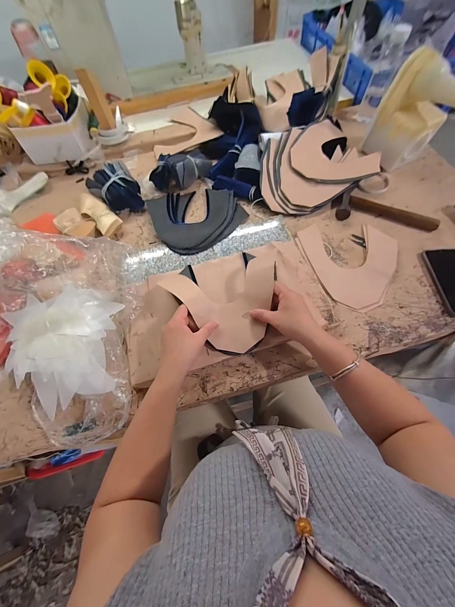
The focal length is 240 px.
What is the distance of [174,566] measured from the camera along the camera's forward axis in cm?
18.7

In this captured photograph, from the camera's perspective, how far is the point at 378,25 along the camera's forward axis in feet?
3.207

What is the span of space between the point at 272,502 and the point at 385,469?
0.125 meters

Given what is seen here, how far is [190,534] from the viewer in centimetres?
20.6

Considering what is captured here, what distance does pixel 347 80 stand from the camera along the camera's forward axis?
0.828 metres

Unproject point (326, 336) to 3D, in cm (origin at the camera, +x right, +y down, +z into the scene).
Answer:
(15.9, 5.3, 37.8)

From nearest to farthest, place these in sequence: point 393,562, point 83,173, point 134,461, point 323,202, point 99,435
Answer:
point 393,562 < point 134,461 < point 99,435 < point 323,202 < point 83,173

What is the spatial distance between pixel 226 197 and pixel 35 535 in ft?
4.556

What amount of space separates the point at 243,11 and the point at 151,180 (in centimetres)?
204.9

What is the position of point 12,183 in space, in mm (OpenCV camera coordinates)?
(-620, -347, 678)

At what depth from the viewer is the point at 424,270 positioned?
50.5 cm

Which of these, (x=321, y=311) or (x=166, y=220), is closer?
(x=321, y=311)

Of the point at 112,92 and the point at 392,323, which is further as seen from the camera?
the point at 112,92

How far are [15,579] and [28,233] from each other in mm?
1260

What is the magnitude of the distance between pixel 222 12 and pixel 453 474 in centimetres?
261.9

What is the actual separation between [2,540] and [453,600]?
4.657ft

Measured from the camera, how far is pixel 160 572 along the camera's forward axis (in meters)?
0.190

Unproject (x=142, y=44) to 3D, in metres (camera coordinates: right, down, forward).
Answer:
(-0.330, -1.001, 0.911)

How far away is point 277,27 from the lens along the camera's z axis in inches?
60.77

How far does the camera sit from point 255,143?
2.128ft

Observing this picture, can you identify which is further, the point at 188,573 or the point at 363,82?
the point at 363,82

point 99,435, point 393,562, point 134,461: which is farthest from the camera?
point 99,435

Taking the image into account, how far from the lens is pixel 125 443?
0.337m
